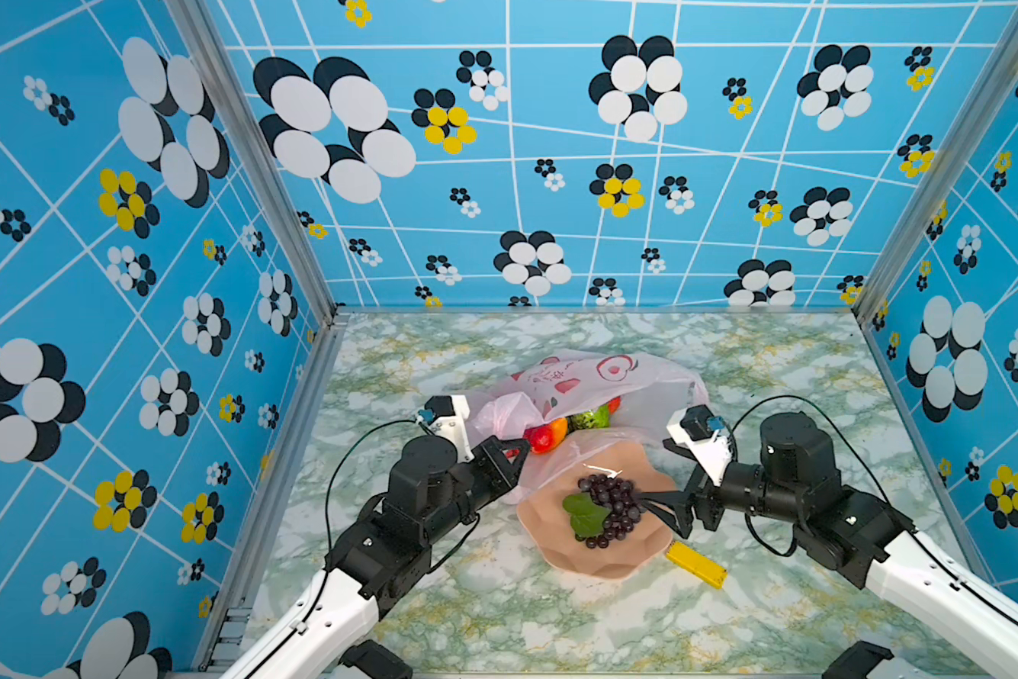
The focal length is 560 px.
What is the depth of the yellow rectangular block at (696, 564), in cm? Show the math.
Real size ≈ 10.0 cm
Edge pixels: (666, 549), (726, 579)
Size in pixels = sqrt((726 - 666)^2 + (579 - 549)^2) = 67 px
Depth = focal length * real size / size in pixels = 560 * 10.0 / 67 = 83.6 cm
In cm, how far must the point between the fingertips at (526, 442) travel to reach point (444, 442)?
18.5
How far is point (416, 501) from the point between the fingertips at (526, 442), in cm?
23.0
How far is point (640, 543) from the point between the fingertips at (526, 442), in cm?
26.8
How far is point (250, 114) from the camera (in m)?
0.92
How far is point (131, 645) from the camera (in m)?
0.73
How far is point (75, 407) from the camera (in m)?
0.63
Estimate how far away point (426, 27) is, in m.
0.84
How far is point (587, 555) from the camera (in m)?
0.87
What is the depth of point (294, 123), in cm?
95.2
